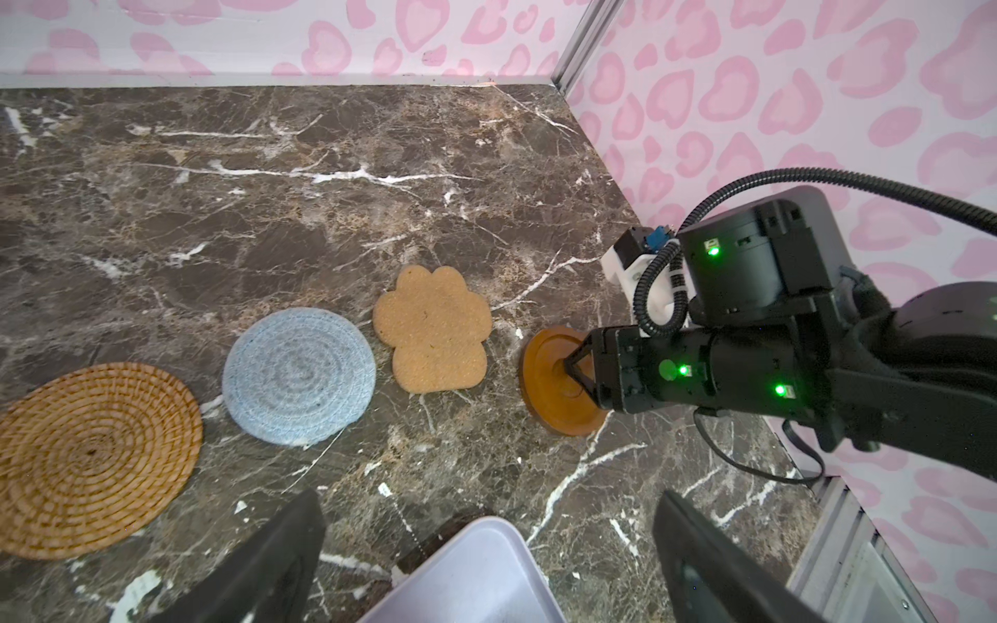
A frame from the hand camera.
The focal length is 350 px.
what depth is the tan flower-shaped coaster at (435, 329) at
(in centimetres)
33.4
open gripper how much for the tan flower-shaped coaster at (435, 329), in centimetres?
11.4
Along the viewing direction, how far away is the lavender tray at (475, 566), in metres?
0.275
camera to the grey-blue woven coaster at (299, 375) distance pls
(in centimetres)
27.6
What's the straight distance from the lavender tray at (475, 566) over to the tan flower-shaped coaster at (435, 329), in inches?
7.3
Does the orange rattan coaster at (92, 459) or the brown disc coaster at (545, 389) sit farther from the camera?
brown disc coaster
